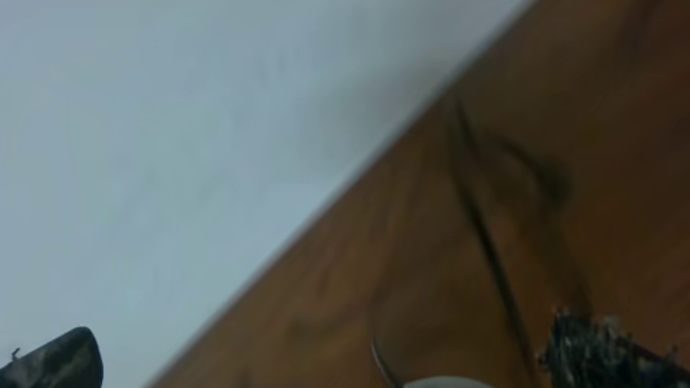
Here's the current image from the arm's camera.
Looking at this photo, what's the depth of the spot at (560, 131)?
About 33.0 cm.
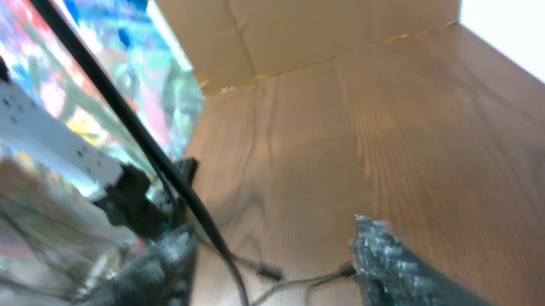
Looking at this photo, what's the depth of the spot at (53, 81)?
About 103.0 cm.
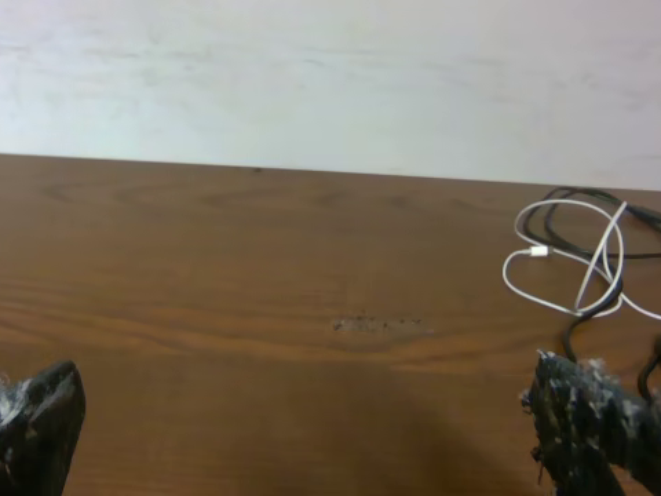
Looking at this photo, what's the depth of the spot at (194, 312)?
About 35.8 cm.
